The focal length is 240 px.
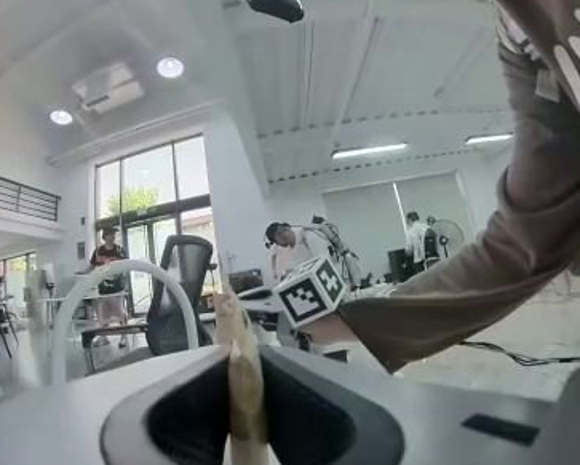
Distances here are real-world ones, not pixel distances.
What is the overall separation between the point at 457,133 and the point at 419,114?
112.2 cm

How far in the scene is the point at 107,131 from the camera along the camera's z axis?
425.3cm

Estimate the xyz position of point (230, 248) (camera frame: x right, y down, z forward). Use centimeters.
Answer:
(-109.6, 30.3, 441.3)

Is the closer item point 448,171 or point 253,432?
point 253,432

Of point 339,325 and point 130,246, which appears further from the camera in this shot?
point 130,246

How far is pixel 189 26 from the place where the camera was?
3.313 meters

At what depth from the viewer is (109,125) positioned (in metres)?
4.266

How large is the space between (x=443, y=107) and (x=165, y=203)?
5.219 metres

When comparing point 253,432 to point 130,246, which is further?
point 130,246

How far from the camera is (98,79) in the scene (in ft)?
10.627

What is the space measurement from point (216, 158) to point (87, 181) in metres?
3.409

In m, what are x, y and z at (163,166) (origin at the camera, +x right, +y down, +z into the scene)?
(-2.766, -1.489, 4.793)

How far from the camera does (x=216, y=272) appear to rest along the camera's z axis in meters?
4.245

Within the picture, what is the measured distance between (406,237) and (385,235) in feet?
1.436

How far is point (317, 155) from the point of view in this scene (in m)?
3.946

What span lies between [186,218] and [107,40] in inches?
154.34

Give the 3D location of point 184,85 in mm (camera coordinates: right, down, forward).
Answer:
(-2129, -3174, 4341)

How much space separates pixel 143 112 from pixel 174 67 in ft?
4.826

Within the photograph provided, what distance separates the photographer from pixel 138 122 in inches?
168.89

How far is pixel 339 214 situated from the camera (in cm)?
474.1

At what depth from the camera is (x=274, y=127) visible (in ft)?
9.293

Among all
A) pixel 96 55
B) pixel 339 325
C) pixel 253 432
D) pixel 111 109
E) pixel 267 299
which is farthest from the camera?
pixel 111 109

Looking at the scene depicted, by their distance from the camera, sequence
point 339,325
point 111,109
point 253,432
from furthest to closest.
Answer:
point 111,109, point 339,325, point 253,432
